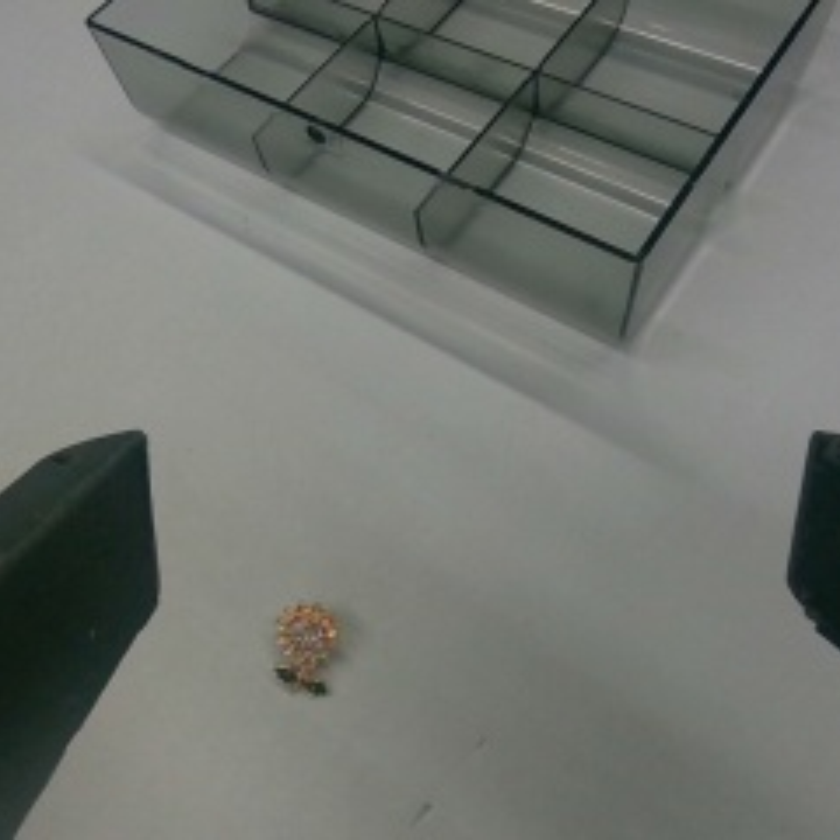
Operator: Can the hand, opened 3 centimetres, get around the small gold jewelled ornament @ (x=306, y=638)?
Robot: yes
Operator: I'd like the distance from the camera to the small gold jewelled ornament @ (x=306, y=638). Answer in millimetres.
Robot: around 179 millimetres
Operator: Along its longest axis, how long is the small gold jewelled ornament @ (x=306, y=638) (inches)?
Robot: around 0.8 inches
